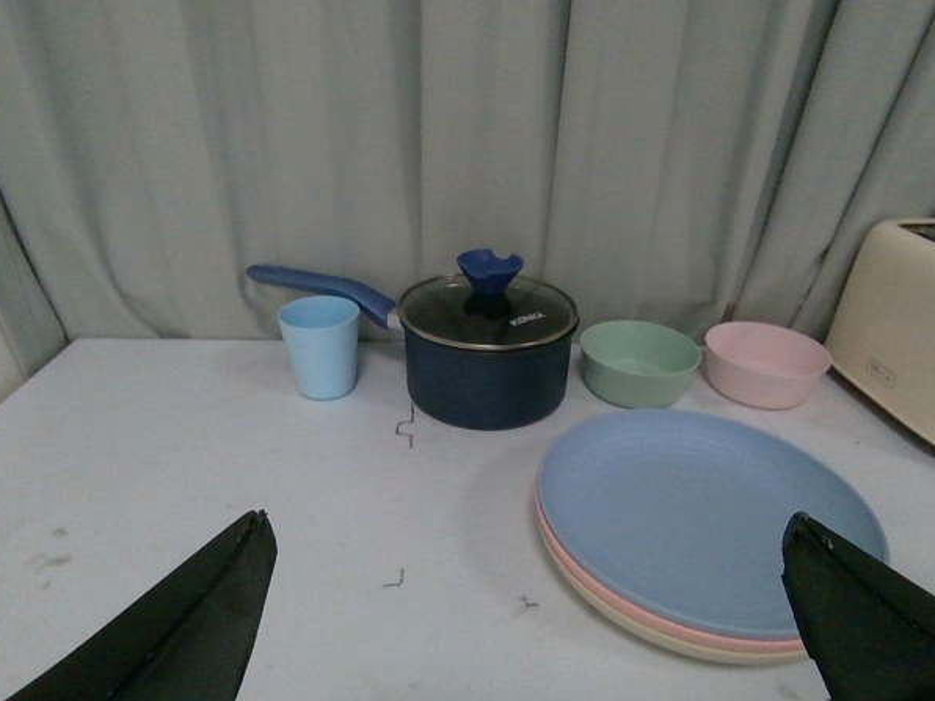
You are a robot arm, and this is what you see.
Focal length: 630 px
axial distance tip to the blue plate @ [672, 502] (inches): 11.3
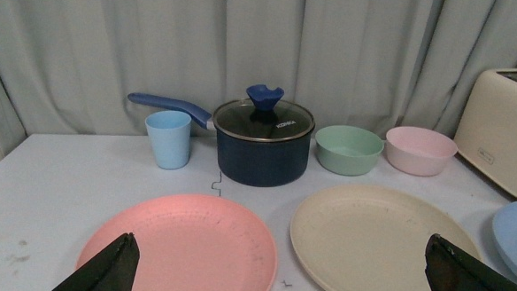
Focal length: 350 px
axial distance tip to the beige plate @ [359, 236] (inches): 11.0
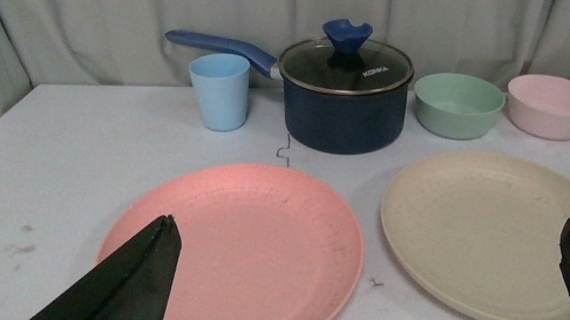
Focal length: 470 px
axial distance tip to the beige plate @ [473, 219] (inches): 11.0
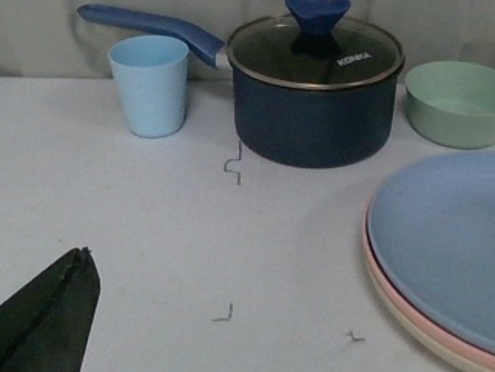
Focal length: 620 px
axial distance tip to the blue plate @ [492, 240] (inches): 11.4
